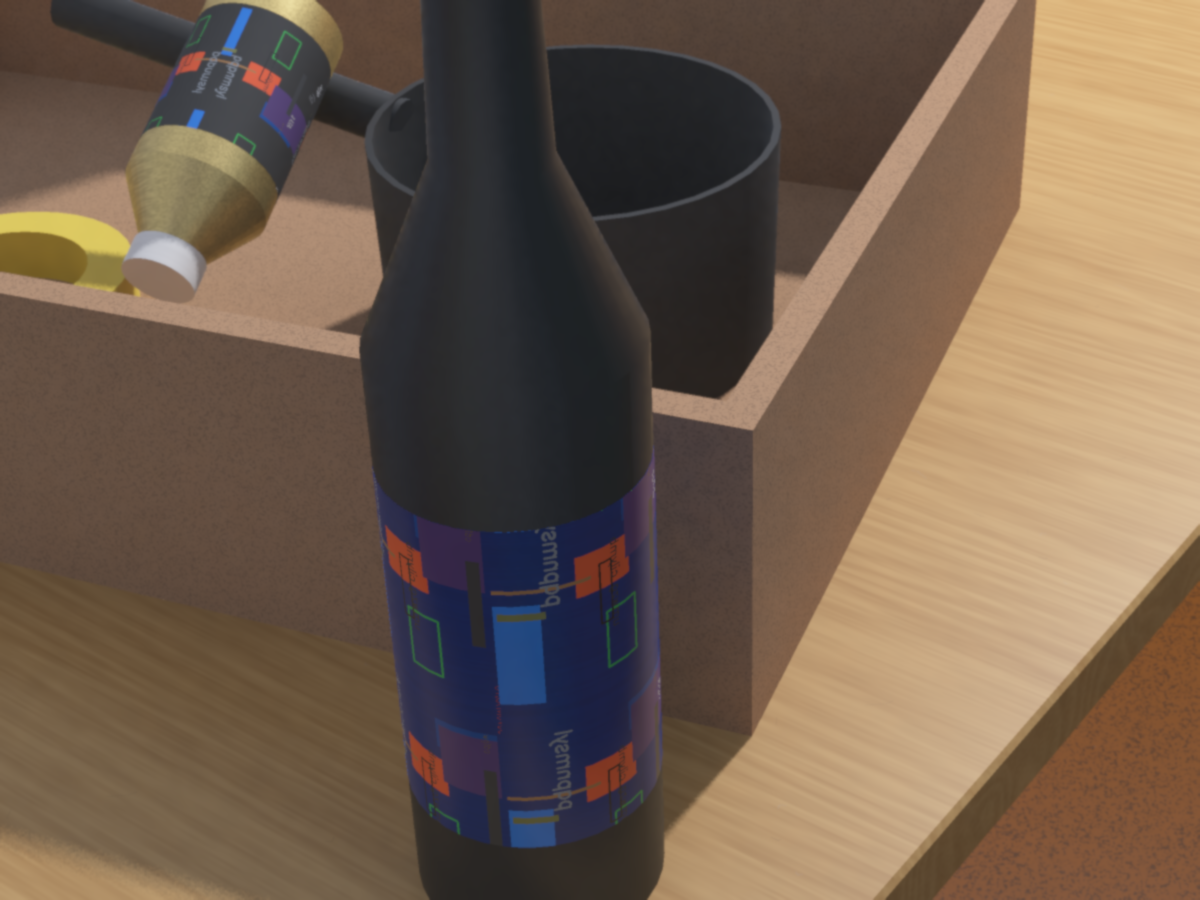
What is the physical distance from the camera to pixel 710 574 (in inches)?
26.30

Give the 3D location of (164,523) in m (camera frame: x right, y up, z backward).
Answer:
(-0.154, -0.026, -0.751)

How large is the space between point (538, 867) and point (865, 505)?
0.809ft

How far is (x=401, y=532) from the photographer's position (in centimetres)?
55.8

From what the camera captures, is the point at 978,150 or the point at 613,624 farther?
the point at 978,150

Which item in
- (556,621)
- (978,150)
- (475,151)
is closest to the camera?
(475,151)

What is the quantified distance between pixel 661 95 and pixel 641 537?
41.1cm

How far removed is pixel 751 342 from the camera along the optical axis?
34.43 inches

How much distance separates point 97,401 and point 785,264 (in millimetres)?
351

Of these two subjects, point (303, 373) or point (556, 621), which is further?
point (303, 373)

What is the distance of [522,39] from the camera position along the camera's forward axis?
1.630ft

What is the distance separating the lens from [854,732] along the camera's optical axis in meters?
0.698

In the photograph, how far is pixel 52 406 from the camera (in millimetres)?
741

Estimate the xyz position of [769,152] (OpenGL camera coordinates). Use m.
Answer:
(0.067, 0.118, -0.840)

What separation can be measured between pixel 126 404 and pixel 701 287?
233 millimetres

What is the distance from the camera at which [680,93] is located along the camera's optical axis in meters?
0.932

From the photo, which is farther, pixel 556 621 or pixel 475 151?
pixel 556 621

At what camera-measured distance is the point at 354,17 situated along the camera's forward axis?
1.074 m

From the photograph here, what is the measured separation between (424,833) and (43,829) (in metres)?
0.135

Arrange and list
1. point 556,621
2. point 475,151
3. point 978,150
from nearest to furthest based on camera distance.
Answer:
point 475,151 < point 556,621 < point 978,150

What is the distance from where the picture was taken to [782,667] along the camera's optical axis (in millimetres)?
721

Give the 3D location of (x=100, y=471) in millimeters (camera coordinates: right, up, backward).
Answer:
(-176, -8, -749)

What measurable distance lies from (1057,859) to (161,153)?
129.1cm
